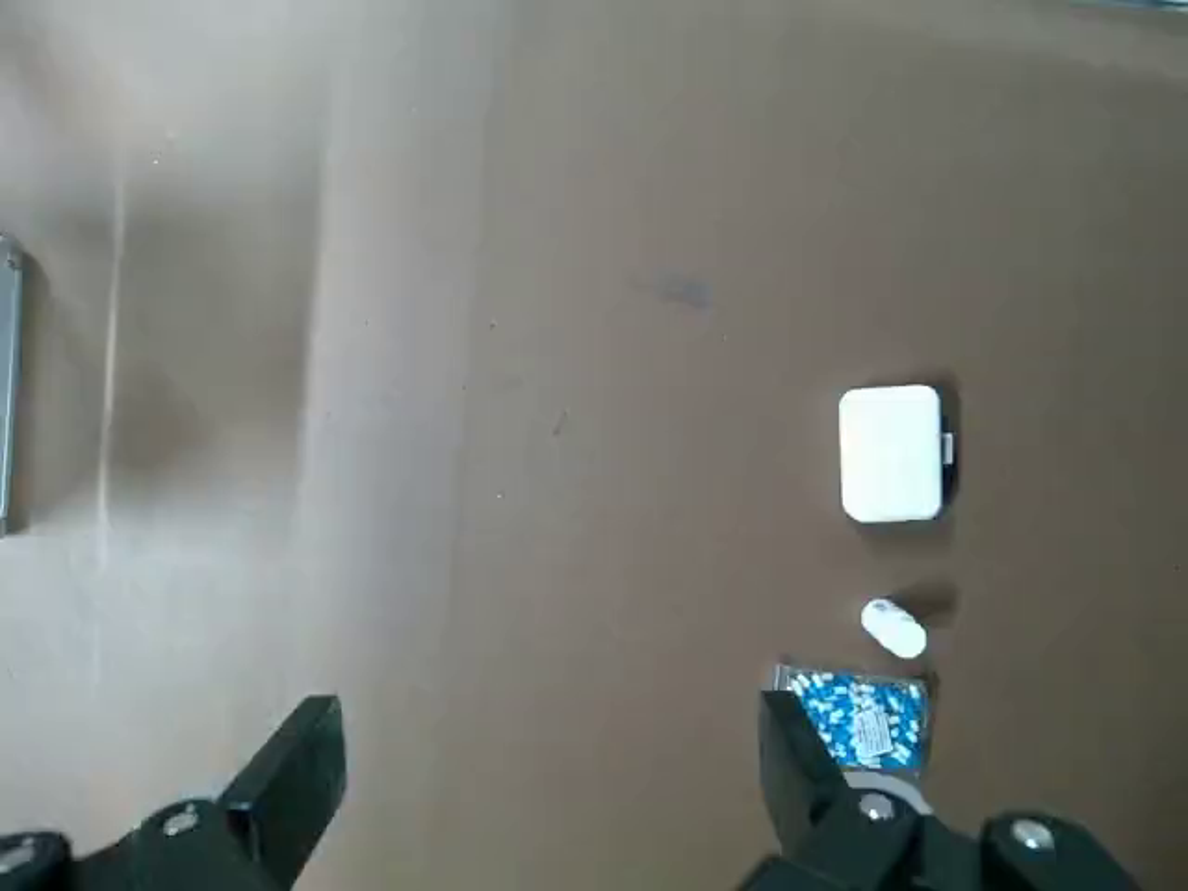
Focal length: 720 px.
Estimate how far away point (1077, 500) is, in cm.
61.1
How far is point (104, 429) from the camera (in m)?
0.598
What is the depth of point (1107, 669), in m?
0.627
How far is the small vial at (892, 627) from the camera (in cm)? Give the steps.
Actual size ≈ 5.9 cm
Opposite edges: (866, 605), (921, 651)
Apparent size = √((921 - 866)² + (651 - 605)²) = 72 px
Depth = focal length × actual size / apparent size = 720 × 5.9 / 72 = 59.0 cm
